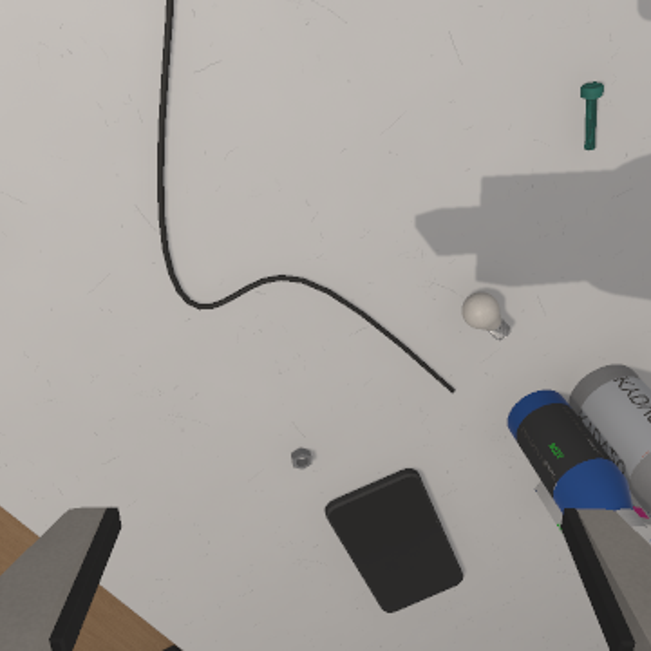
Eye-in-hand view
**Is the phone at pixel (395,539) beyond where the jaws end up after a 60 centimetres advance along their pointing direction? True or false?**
False

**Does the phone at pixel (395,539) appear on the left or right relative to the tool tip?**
Right

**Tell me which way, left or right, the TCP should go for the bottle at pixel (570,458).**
Right

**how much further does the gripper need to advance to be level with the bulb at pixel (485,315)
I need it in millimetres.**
~262 millimetres

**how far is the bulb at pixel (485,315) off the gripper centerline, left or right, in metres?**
Right 0.087 metres

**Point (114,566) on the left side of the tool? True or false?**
True

